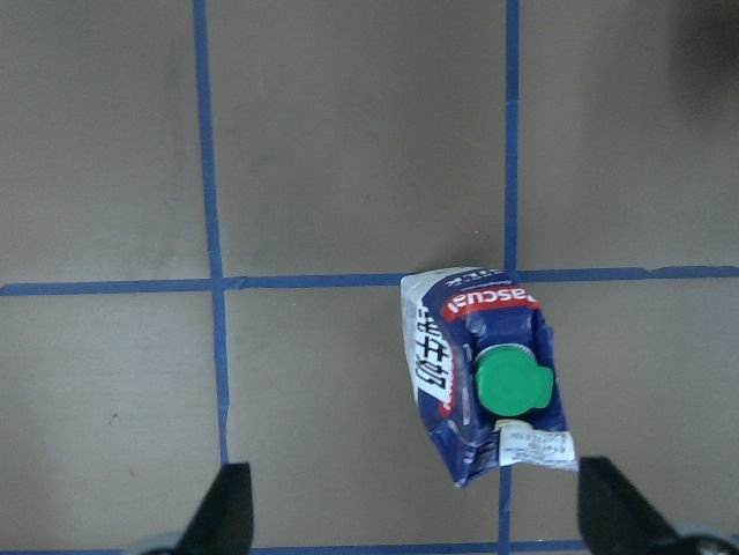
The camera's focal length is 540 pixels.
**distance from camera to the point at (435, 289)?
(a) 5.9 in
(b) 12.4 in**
b

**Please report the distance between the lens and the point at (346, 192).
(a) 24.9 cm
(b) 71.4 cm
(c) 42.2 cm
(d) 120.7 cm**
c

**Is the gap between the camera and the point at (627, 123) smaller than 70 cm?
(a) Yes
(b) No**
a

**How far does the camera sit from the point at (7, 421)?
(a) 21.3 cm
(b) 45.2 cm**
b

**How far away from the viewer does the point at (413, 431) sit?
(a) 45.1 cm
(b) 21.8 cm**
a

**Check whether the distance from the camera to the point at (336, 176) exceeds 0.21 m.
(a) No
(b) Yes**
b

